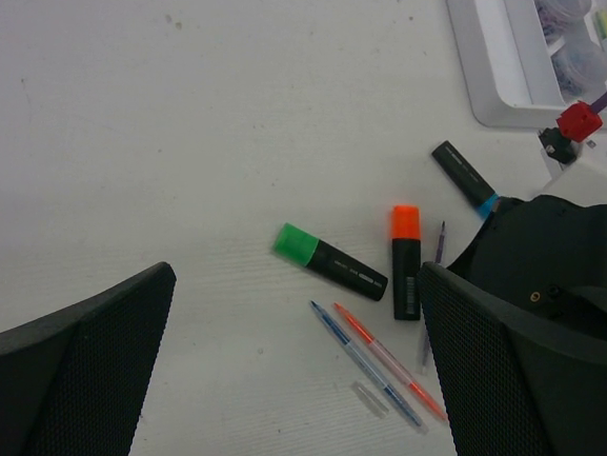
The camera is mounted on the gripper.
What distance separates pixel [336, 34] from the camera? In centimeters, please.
43.2 cm
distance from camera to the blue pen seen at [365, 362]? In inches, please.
13.4 in
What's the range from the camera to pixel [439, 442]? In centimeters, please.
34.5 cm
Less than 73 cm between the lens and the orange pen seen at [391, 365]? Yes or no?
yes
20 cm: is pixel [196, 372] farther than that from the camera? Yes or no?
yes
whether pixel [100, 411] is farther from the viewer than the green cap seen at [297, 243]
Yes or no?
no
